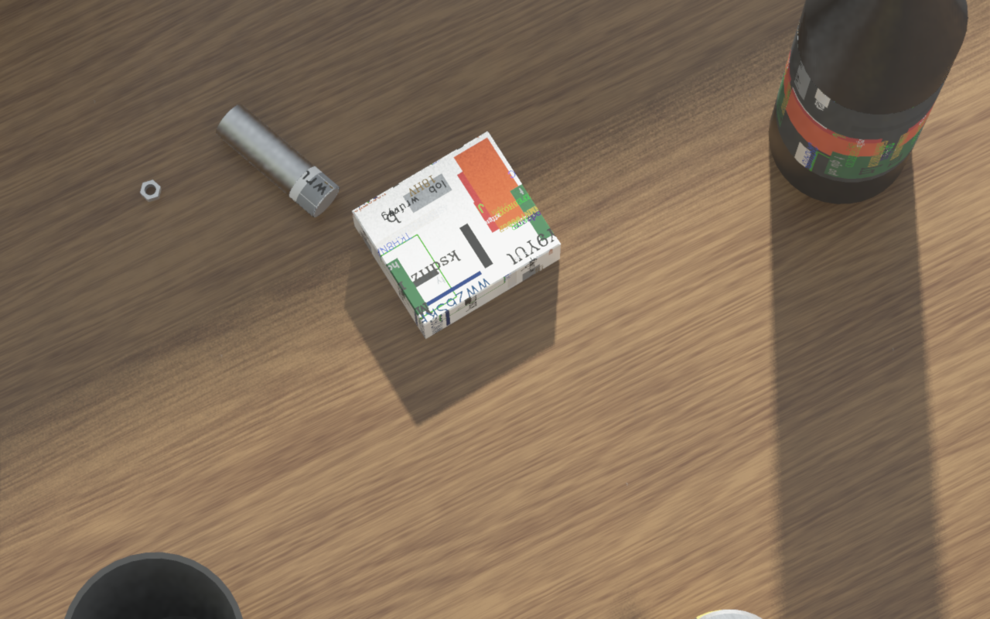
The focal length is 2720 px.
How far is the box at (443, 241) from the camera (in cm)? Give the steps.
Physical size ≈ 8.5 cm
Endpoints: (387, 276), (526, 192)
Size in pixels = √((526 - 387)² + (276 - 192)²) = 162 px
Distance from the camera = focal length × physical size / size in pixels = 2720 × 8.5 / 162 = 142.7 cm
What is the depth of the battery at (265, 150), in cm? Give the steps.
Physical size ≈ 7.3 cm
Endpoints: (225, 116), (329, 204)
Size in pixels = √((329 - 225)² + (204 - 116)²) = 136 px
Distance from the camera = focal length × physical size / size in pixels = 2720 × 7.3 / 136 = 146.0 cm
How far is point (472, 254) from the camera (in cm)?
140.6
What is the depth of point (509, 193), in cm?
141.3
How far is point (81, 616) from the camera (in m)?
1.297
